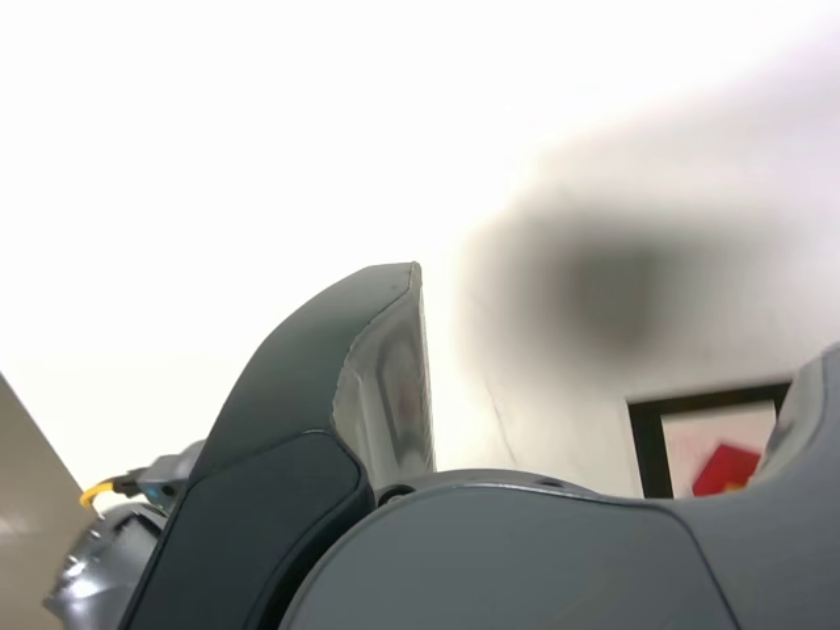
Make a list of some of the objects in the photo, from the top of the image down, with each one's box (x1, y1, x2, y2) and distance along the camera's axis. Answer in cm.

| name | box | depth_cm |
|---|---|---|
| black square frame | [627, 381, 790, 499] | 31.5 |
| red object | [693, 444, 761, 496] | 31.9 |

